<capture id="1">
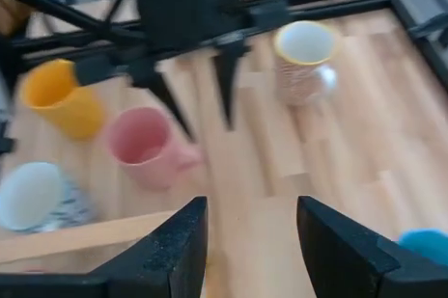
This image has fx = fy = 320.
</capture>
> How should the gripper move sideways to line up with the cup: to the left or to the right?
Left.
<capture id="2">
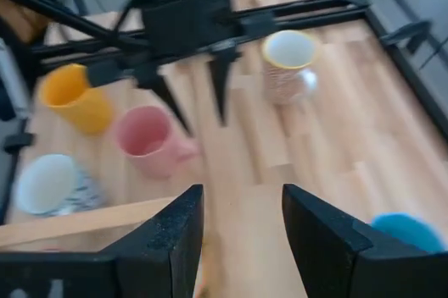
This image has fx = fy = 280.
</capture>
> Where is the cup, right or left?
Left.
